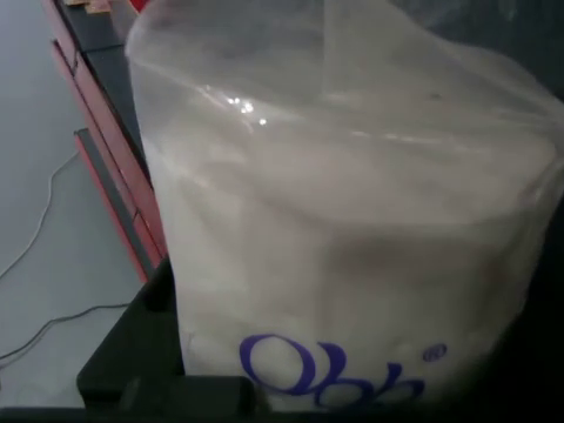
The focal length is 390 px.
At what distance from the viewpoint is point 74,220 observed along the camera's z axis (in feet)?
4.40

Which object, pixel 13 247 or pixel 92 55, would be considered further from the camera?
pixel 13 247

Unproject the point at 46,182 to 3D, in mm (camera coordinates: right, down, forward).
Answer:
(-797, -98, 1369)

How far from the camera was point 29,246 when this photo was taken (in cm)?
126.4

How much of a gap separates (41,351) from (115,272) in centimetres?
28.9

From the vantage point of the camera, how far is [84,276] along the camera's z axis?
1.26 meters

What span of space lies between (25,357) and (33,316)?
0.370 ft

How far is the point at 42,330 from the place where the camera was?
1165 millimetres

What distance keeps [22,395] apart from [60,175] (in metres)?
0.69

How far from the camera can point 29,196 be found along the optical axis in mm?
1336

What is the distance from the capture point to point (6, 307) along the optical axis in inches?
46.09

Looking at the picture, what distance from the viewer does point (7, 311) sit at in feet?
3.83

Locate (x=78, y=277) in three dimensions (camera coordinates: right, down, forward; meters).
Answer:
(-0.636, 0.208, 1.258)

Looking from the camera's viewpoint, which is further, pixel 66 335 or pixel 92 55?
pixel 66 335

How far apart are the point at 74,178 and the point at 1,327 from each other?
0.52m

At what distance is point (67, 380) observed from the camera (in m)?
1.12

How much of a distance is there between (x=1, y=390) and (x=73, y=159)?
75.0cm

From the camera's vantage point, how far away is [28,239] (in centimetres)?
127.7

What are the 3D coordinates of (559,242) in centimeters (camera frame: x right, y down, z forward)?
(26.8, 3.0, 35.7)

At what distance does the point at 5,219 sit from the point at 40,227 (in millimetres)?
102
